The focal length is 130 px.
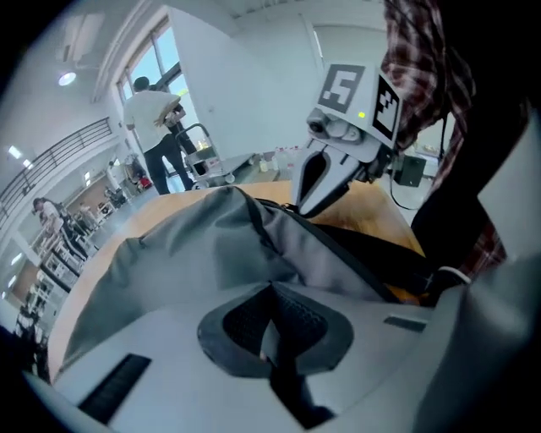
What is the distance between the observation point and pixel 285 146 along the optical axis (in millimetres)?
2081

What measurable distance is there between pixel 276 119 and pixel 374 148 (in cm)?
240.5

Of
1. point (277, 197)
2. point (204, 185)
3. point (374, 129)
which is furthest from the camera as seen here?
point (204, 185)

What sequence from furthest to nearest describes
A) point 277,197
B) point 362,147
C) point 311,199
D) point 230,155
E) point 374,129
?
point 230,155, point 277,197, point 311,199, point 362,147, point 374,129

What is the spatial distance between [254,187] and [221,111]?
2.697 meters

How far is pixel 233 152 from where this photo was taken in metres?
2.426

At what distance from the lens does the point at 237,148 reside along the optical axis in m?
2.354

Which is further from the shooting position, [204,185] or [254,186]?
[204,185]

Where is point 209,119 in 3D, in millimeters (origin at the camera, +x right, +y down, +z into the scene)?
(-1243, -2036, 2089)

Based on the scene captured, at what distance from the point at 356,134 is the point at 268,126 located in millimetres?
2423

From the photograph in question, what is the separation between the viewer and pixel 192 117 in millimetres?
2123

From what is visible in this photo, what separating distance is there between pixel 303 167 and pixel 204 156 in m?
1.759

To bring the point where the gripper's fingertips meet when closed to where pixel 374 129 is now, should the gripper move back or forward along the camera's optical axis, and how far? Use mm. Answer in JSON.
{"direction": "back", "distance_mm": 34}

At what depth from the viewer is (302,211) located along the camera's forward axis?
0.526 ft

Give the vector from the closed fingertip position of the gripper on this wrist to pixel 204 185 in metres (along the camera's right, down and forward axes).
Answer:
(-1.076, -0.589, 1.802)

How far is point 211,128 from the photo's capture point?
2203 millimetres

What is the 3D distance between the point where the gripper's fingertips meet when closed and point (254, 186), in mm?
288

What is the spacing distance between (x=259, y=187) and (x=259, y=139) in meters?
2.268

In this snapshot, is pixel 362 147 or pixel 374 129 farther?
pixel 362 147

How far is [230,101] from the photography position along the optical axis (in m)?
1.811

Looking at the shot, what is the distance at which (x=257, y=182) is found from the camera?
1.822 m

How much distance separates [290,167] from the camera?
211.8cm

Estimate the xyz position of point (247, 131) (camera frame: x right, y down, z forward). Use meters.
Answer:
(-0.420, -1.637, 2.107)

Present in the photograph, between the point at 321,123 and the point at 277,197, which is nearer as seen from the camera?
the point at 321,123

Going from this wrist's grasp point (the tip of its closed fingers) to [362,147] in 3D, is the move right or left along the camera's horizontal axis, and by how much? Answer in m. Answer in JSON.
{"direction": "right", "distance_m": 0.086}

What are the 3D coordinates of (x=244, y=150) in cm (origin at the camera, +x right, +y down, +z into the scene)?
(-49.6, -134.5, 233.9)
